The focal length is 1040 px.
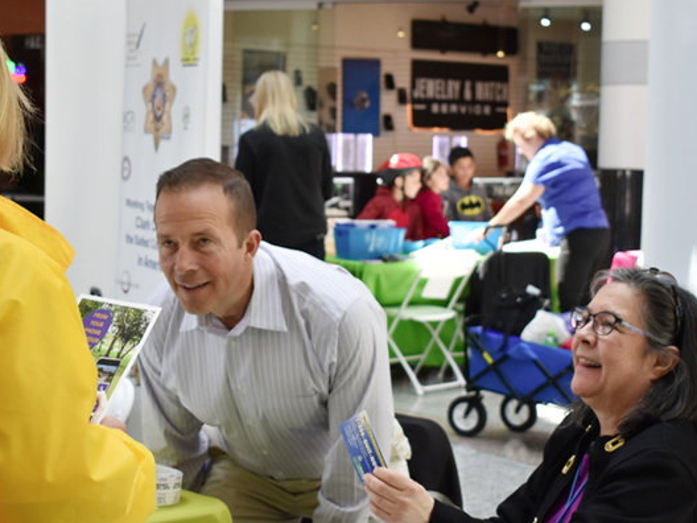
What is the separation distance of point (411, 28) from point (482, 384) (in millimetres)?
7923

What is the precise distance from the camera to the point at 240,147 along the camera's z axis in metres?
6.10

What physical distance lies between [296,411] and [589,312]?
2.88ft

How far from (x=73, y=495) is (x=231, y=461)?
175 cm

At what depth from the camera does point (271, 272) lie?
2.66 meters

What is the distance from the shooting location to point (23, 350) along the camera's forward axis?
3.92 ft

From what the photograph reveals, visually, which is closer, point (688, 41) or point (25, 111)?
point (25, 111)

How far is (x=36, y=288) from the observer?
4.01ft

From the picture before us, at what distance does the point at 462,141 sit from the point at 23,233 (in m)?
12.5

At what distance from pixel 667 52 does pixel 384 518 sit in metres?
4.41

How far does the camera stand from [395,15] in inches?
510

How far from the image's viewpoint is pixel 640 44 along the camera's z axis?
882 centimetres

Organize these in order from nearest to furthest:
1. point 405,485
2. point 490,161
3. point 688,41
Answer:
point 405,485
point 688,41
point 490,161

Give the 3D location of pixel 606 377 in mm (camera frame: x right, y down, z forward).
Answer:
(510, 229, 2080)

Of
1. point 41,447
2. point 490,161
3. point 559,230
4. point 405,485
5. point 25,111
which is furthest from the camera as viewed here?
point 490,161

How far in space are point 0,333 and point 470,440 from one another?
4.98 meters

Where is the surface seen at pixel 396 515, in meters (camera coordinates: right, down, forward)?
(0.08, 0.43, 1.77)

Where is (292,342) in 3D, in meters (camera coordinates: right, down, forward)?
(-0.14, 0.21, 2.62)

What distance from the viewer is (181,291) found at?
2485 mm

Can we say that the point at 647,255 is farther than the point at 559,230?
No

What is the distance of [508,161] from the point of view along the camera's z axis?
45.9 feet

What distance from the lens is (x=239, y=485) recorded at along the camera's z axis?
289 centimetres

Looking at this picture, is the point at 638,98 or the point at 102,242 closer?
the point at 102,242
